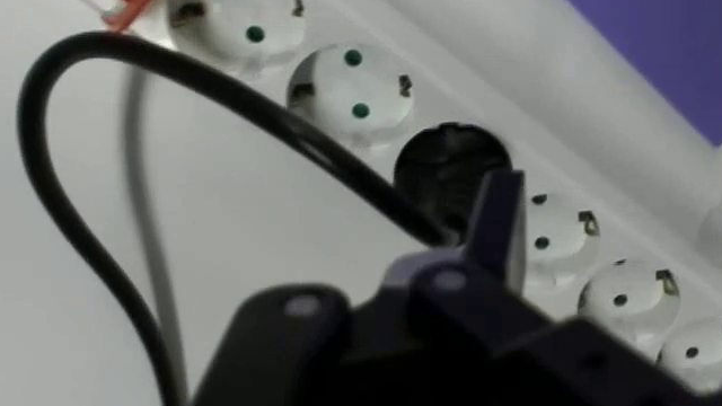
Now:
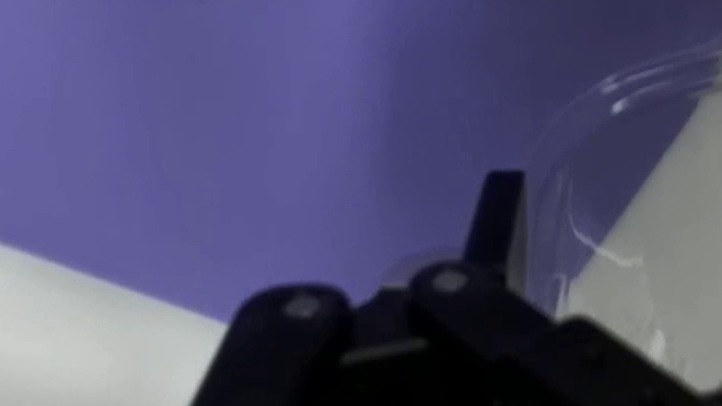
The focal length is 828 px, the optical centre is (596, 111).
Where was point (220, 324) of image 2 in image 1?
[594, 32]
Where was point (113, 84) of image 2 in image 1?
out of view
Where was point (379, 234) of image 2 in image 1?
[694, 2]
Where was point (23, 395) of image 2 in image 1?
[488, 40]
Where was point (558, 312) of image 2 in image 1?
out of view
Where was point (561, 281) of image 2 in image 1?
out of view
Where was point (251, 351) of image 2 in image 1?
on the gripper
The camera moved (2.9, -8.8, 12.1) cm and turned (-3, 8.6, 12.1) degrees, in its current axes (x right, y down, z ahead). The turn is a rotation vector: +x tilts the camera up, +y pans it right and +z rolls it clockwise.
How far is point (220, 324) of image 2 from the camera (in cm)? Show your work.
Same point in image 1: (594, 32)
Lens distortion: small
With the camera's turn undone = (594, 32) rotated by (3, -8.6, -12.1) degrees = (448, 2)
Shift in y = 2 - 324 = -322 px
Pixels from centre = 2 - 111 = -109 px
Depth = (focal length * move down - pixels from centre * move ahead) / shift = (828 * (-8.8) - (-109) * 12.1) / (-322) = (-7286.4 - (-1318.9)) / (-322) = -5967.5 / (-322) = 18.5 cm
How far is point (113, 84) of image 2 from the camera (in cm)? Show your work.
Same point in image 1: out of view, so can't triangulate
Depth ~ 15.9 cm
